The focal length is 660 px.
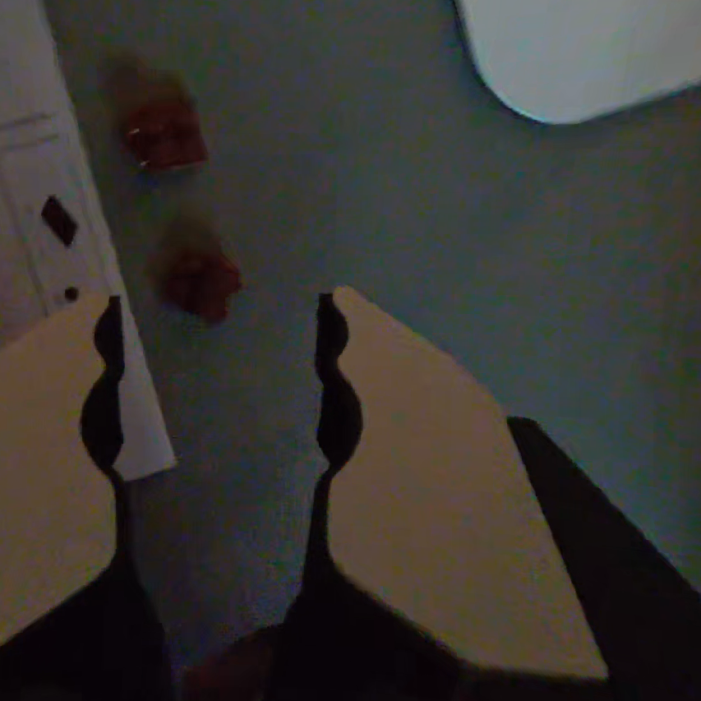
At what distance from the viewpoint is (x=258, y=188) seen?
17.8cm

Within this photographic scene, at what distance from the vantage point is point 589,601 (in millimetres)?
74

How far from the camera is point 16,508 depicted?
0.072m

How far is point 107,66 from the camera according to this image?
0.158 meters

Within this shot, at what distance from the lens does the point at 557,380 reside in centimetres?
22.6

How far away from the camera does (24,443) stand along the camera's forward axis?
0.081m

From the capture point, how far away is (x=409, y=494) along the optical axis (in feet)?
0.273

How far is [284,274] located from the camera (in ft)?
0.606

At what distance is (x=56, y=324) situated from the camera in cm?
10.4
